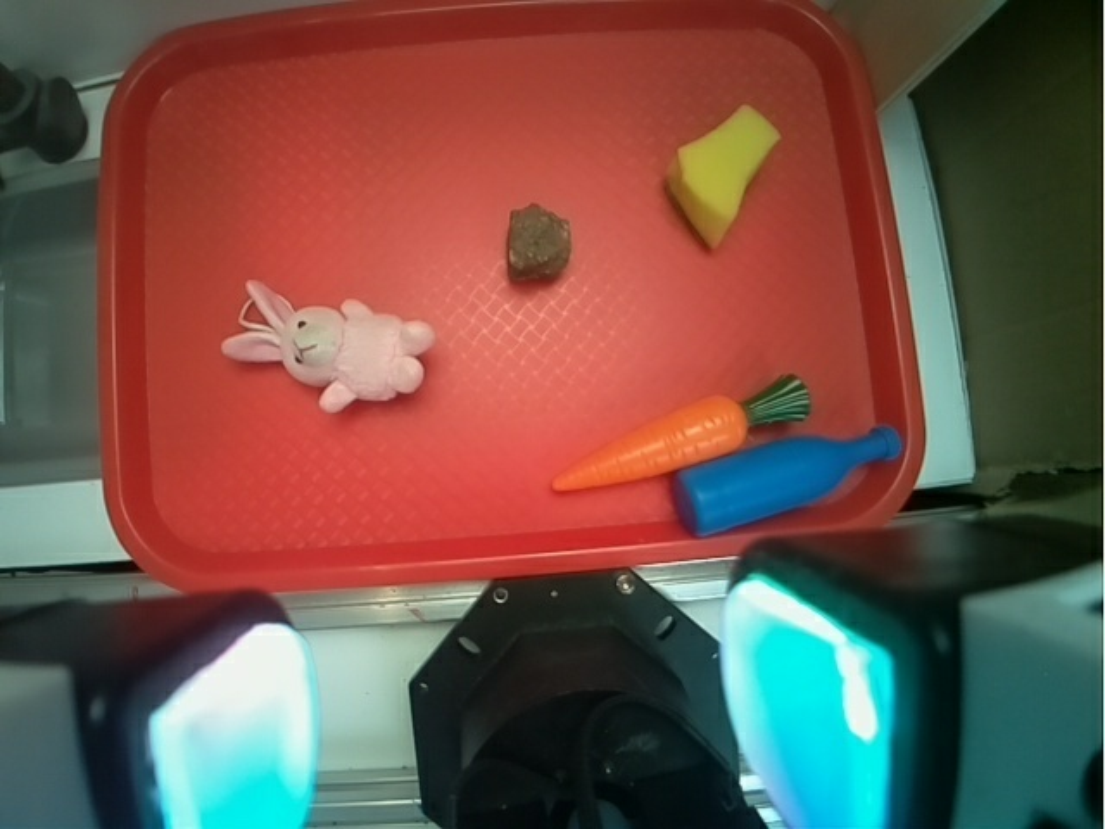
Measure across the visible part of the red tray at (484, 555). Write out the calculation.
Physical size ≈ 41.2 cm
Edges: (100, 312), (899, 255)
Size in the image = sqrt((899 - 100)^2 + (312 - 255)^2) = 801 px
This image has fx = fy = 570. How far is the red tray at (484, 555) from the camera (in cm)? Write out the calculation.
Distance = focal length * physical size / size in the image = 570 * 41.2 / 801 = 29.3 cm
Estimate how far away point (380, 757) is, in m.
0.292
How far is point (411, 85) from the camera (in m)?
0.301
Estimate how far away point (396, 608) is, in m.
0.293
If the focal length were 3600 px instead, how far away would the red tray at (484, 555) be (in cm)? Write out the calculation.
Distance = focal length * physical size / size in the image = 3600 * 41.2 / 801 = 185.2 cm
